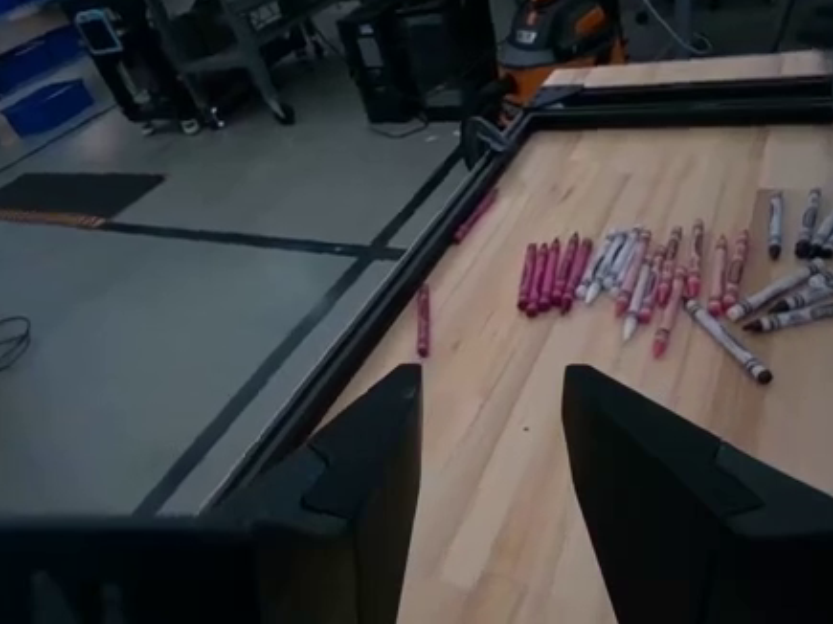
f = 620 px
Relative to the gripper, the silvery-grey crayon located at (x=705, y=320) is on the right.
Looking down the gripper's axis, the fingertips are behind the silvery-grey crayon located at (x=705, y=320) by 29 cm.
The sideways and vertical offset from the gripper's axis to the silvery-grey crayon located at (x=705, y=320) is 16 cm right and 11 cm down.
